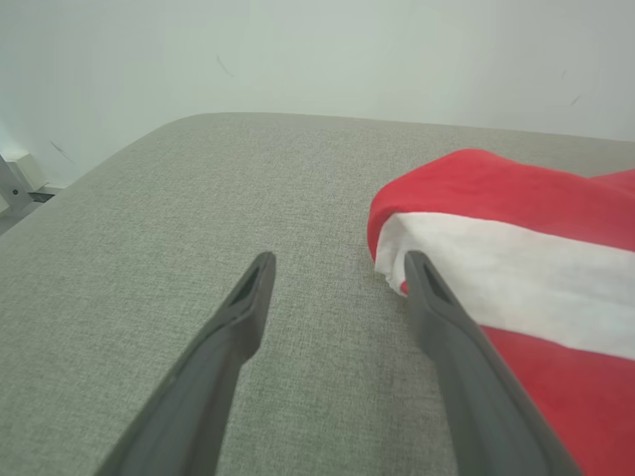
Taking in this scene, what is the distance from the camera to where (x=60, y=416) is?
14.6 cm

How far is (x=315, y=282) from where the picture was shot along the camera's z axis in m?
0.19

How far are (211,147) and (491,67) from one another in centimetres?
43.1

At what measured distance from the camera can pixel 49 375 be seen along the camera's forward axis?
0.16m

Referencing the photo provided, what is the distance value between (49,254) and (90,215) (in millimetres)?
44

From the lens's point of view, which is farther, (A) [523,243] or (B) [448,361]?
(A) [523,243]

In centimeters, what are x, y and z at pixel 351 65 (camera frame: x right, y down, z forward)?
(5.6, -27.8, 52.4)

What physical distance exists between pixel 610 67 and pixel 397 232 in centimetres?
56.2

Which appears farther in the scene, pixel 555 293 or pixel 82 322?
pixel 82 322

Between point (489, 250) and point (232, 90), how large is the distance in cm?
59.1

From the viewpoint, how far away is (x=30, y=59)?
2.125 feet

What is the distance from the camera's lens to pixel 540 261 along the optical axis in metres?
0.11

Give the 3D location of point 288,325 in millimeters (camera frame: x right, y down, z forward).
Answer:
(-15, 46, 168)

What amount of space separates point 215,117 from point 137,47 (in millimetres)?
301

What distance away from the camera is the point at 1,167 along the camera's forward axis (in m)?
0.72

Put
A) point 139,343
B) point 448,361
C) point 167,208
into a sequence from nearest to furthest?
point 448,361 → point 139,343 → point 167,208

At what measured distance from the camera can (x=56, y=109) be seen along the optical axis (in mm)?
703

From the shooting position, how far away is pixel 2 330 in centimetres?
18.3

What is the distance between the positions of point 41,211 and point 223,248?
195mm

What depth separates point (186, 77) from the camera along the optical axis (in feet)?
1.97

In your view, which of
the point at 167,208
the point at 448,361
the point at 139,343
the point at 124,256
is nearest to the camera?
the point at 448,361

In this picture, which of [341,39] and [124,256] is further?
[341,39]

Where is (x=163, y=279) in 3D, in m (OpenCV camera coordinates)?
(-0.093, 0.025, 0.198)
